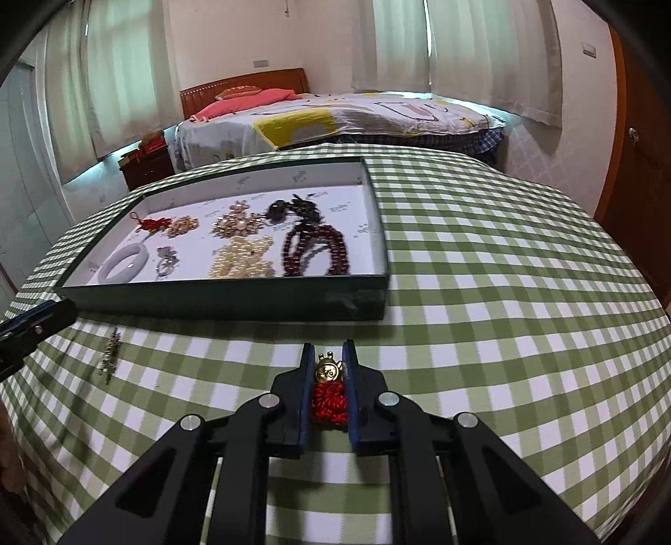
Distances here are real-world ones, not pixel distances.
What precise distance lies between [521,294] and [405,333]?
9.9 centimetres

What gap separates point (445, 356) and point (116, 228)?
15.44 inches

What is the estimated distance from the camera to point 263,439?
0.06 metres

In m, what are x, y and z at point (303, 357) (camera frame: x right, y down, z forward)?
(-0.010, 0.030, 0.109)

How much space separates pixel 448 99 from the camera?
3.915ft

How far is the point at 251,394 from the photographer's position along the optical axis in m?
0.12

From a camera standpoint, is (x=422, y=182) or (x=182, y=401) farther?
(x=422, y=182)

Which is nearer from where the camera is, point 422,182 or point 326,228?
point 326,228

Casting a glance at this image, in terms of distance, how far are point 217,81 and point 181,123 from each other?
573 mm

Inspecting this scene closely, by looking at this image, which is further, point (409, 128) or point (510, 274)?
point (409, 128)

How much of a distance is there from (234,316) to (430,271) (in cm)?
13.6

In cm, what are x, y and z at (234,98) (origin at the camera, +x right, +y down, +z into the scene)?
(-79.6, -162.7, 165.6)

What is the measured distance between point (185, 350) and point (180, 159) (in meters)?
2.46

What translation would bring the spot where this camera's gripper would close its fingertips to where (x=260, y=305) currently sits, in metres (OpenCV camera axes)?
(-0.039, -0.026, 0.012)

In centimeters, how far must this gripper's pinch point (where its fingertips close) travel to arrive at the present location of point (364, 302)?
3.5

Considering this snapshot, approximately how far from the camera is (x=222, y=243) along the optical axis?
22.1cm

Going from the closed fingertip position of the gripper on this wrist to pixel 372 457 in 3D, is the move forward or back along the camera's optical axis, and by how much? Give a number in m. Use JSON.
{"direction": "back", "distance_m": 0.037}

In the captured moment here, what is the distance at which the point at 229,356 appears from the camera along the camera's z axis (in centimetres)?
13.6

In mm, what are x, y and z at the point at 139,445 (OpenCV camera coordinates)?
(-104, 88, 92)

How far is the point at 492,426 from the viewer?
9.0 cm

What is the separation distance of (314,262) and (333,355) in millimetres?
81

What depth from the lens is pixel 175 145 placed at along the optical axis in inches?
71.25

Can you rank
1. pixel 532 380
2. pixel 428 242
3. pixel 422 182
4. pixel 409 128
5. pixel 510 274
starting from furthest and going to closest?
pixel 409 128, pixel 422 182, pixel 428 242, pixel 510 274, pixel 532 380

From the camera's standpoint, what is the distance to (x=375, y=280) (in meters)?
0.12

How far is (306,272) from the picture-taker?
7.10 inches

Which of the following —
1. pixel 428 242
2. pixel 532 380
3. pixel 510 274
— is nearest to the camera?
pixel 532 380

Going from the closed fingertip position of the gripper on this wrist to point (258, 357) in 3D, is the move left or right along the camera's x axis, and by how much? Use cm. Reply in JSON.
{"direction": "left", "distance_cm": 3.9}
